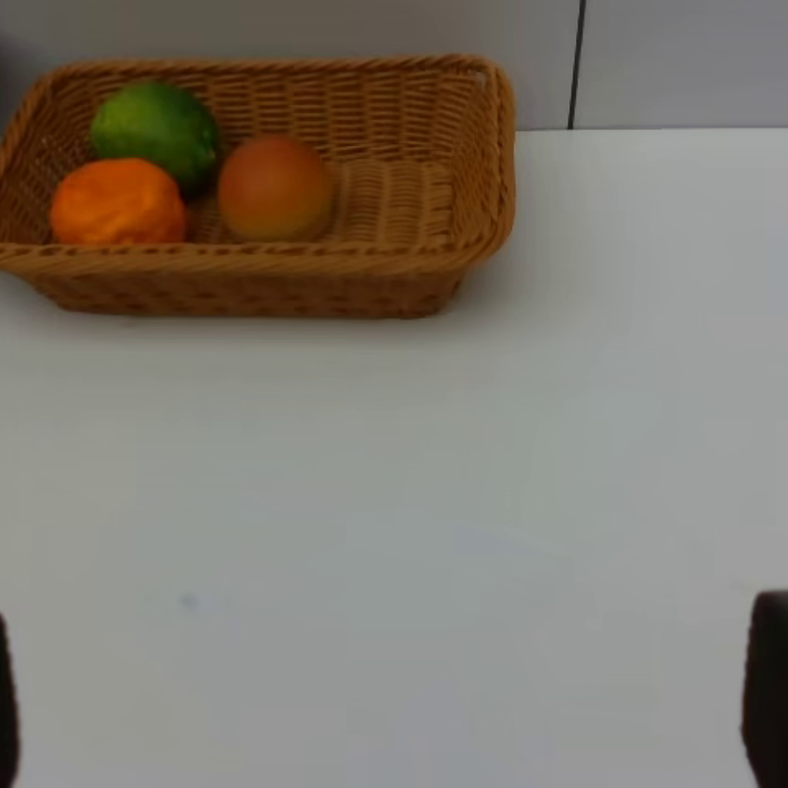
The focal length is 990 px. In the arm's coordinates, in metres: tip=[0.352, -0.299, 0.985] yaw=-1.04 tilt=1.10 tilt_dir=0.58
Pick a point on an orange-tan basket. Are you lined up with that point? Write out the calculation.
Orange-tan basket: pixel (233, 279)
Going straight down, the gripper lands: below the picture
Gap right in the picture ~ -0.083 m
Gap up in the picture ~ 0.331 m
Picture right, in the arm's axes = (cos(yaw), sin(yaw)) = (cos(-1.04), sin(-1.04)) = (0.506, -0.862)
Picture up, in the arm's axes = (-sin(yaw), cos(yaw)) = (0.862, 0.506)
Move = gap right * picture right + gap up * picture up = -0.083 * (0.506, -0.862) + 0.331 * (0.862, 0.506) = (0.243, 0.239) m
Goal = tip + move = (0.352, -0.299) + (0.243, 0.239) = (0.595, -0.060) m
Length of the move = sqrt(0.243**2 + 0.239**2) = 0.341 m
Lined up (within 0.02 m)? 0.341 >= 0.02, so no
